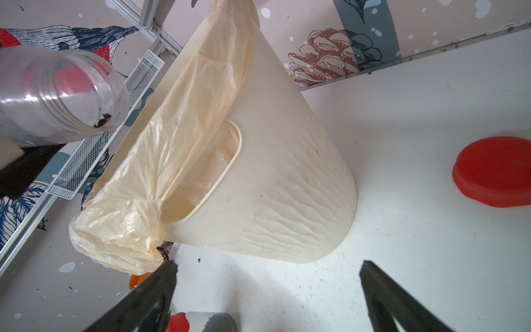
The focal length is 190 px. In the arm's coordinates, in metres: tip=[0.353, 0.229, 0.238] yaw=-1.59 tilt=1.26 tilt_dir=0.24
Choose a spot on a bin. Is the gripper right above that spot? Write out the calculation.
Bin: at (273, 173)
Going straight down, the gripper lands at: (384, 308)
Error right in the image ≈ -0.013 m
Error up in the image ≈ 0.079 m
Image right, in the arm's axes = (cos(yaw), sin(yaw)) = (cos(-1.59), sin(-1.59)) = (-0.019, -1.000)
Image up, in the arm's axes = (-sin(yaw), cos(yaw)) = (1.000, -0.019)
Move = error right * image right + error up * image up = -0.013 * (-0.019, -1.000) + 0.079 * (1.000, -0.019) = (0.079, 0.011) m
New position = tip + move = (0.353, 0.229) + (0.079, 0.011) = (0.432, 0.240) m
Length of the move = sqrt(0.079^2 + 0.011^2) = 0.080 m
Lined up (within 0.02 m)? 0.080 >= 0.02, so no
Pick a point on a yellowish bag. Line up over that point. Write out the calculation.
Yellowish bag: at (172, 144)
Going straight down, the gripper lands at: (384, 308)
Error right in the image ≈ -0.025 m
Error up in the image ≈ 0.056 m
Image right, in the arm's axes = (cos(yaw), sin(yaw)) = (cos(-1.59), sin(-1.59)) = (-0.019, -1.000)
Image up, in the arm's axes = (-sin(yaw), cos(yaw)) = (1.000, -0.019)
Move = error right * image right + error up * image up = -0.025 * (-0.019, -1.000) + 0.056 * (1.000, -0.019) = (0.056, 0.024) m
New position = tip + move = (0.353, 0.229) + (0.056, 0.024) = (0.409, 0.253) m
Length of the move = sqrt(0.056^2 + 0.024^2) = 0.061 m
Lined up before the move (within 0.02 m)? 0.061 >= 0.02, so no
